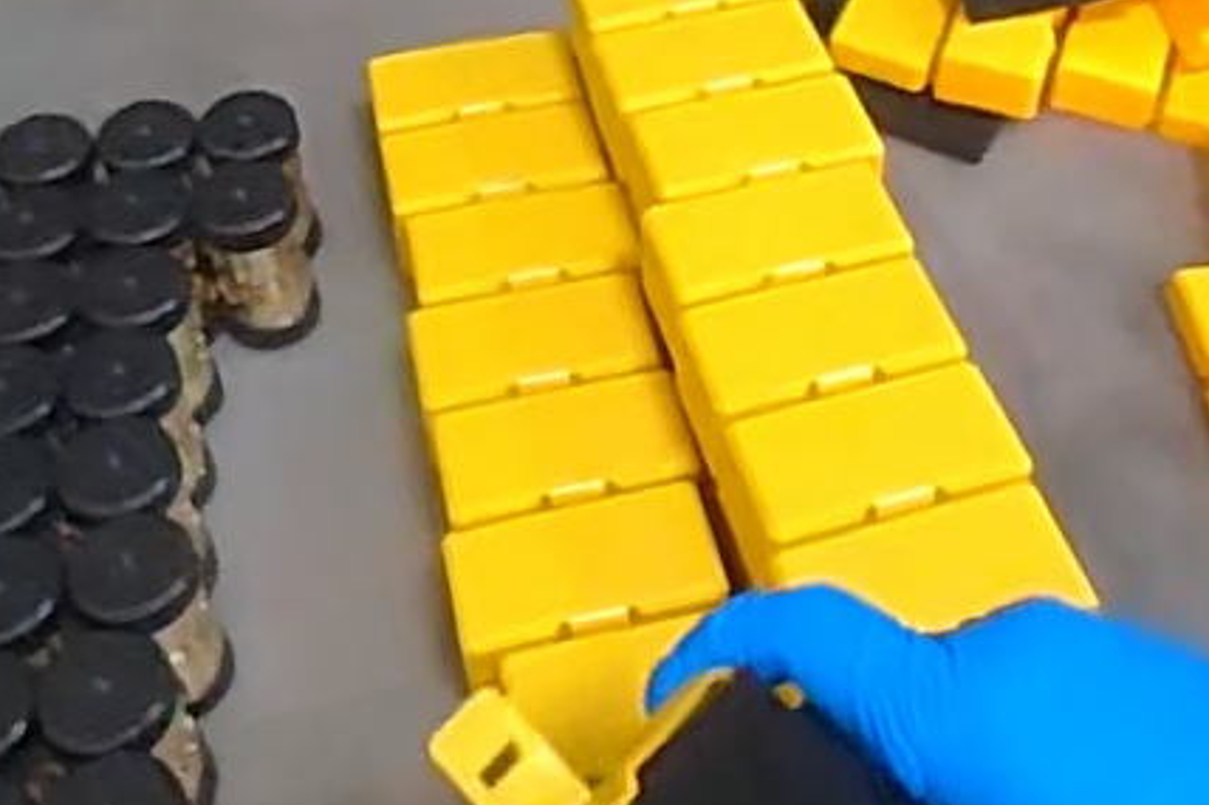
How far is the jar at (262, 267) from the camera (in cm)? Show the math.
Endpoints: (238, 164), (283, 347)
True size ≈ 6.8 cm
Size in pixels = √((283 - 238)² + (347 - 164)²) = 188 px
Focal length ≈ 1590 px
Distance = focal length × true size / size in pixels = 1590 × 6.8 / 188 = 57.5 cm
